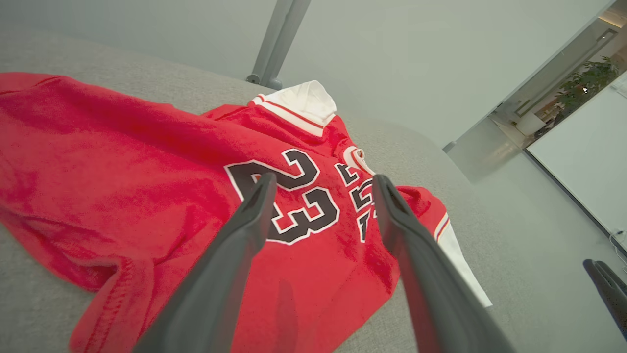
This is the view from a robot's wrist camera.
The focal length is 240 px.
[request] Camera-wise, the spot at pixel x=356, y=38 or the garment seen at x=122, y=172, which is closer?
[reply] the garment seen at x=122, y=172
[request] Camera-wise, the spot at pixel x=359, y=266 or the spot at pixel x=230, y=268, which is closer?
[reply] the spot at pixel x=230, y=268
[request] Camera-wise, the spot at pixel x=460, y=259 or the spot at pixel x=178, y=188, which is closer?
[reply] the spot at pixel x=178, y=188
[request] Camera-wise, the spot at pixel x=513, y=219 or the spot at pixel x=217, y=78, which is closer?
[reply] the spot at pixel x=217, y=78
